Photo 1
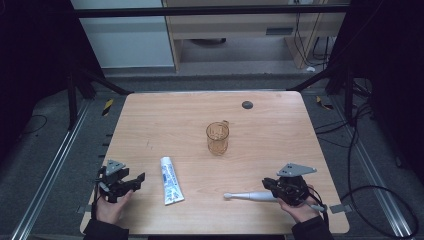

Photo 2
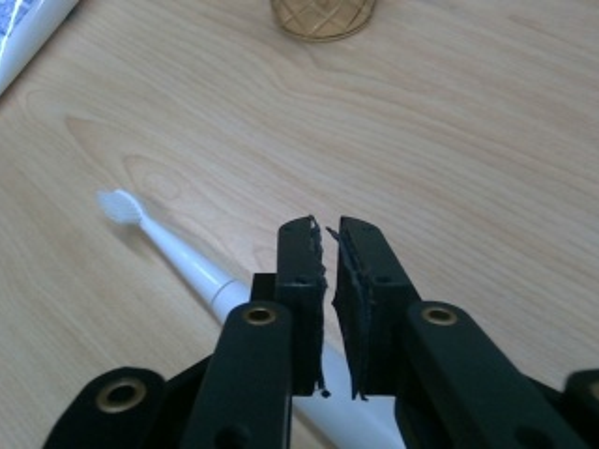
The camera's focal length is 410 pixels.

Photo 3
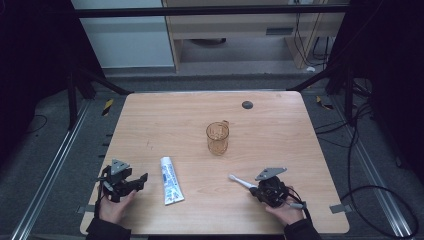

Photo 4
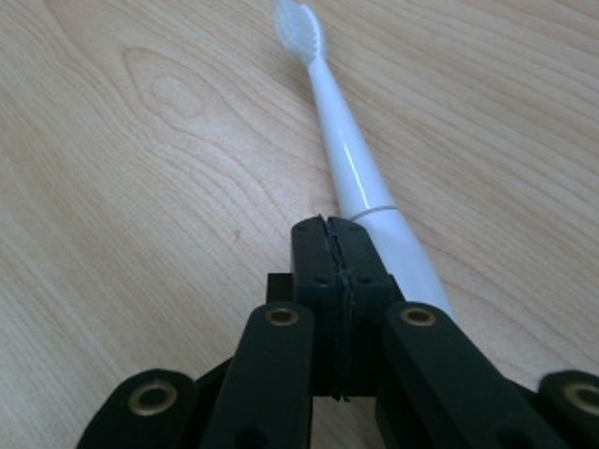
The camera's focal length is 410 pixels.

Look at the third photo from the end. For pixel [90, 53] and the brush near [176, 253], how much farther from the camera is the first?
9.2 centimetres
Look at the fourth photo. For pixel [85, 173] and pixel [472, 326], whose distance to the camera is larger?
pixel [85, 173]
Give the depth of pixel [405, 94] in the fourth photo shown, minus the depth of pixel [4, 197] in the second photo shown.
-7.8 centimetres
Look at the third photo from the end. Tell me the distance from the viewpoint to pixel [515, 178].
19.9 centimetres
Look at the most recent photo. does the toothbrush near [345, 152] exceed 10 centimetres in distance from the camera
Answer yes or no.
yes
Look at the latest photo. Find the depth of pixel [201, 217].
13.1 centimetres
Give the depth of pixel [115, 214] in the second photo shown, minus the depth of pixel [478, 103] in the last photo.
6.3 centimetres
